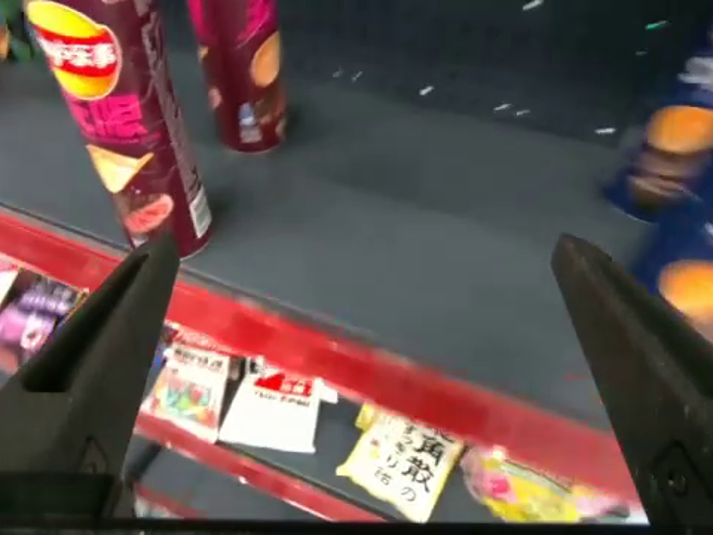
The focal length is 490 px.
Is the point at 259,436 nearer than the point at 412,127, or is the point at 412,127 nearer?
the point at 412,127

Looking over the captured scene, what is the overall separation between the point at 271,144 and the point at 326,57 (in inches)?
5.51

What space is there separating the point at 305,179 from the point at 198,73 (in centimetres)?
21.6

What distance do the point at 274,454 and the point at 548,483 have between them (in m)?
0.349

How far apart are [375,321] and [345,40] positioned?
1.022 ft

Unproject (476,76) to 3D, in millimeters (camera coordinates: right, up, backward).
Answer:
(115, 184, -476)

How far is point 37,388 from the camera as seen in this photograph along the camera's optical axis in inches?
2.98

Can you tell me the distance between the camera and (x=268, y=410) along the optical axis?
68.4cm

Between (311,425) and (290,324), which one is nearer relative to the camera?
(290,324)

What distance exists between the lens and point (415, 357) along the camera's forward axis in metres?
0.311

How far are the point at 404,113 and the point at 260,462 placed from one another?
495 mm

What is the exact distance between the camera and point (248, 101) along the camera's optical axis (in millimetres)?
389

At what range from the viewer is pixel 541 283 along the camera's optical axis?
35.8 centimetres

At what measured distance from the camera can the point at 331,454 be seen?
0.675 m

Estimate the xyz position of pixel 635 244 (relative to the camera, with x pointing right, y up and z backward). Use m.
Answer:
(0.214, 0.018, -0.388)

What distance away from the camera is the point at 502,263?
369mm

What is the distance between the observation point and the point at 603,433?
0.929 ft

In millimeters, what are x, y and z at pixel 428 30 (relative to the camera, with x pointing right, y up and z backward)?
(67, 221, -458)

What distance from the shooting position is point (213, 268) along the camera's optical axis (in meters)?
0.347

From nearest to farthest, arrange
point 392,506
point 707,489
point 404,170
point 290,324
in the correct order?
point 707,489 < point 290,324 < point 404,170 < point 392,506

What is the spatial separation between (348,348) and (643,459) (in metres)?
0.231

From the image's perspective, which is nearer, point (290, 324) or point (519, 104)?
point (290, 324)

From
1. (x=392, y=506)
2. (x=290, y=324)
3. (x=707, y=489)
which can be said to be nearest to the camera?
(x=707, y=489)
